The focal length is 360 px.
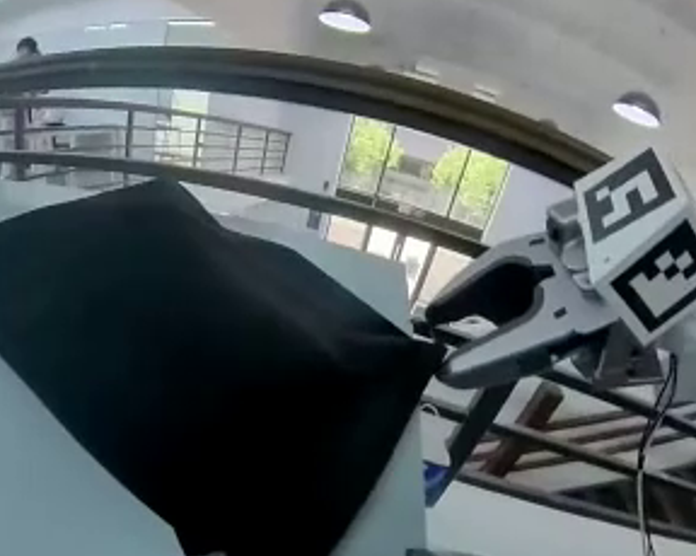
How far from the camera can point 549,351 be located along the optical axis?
0.723 feet

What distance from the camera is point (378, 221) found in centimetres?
66.5

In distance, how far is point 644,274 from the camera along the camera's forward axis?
16.0 cm

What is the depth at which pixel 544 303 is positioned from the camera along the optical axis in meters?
0.225

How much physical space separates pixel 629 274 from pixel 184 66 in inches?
28.17

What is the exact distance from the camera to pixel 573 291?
0.213 m

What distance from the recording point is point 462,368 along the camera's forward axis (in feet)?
0.793

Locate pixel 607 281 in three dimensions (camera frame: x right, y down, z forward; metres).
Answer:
(0.130, -0.004, 0.167)

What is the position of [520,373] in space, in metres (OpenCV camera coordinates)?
(0.120, 0.060, 0.233)

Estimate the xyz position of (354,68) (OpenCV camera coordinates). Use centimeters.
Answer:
(1.3, -33.5, 57.8)

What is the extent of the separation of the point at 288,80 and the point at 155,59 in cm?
25.5

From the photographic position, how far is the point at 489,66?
204.40 inches

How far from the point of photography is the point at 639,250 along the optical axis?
0.511 ft

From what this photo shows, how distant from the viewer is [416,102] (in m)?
0.581
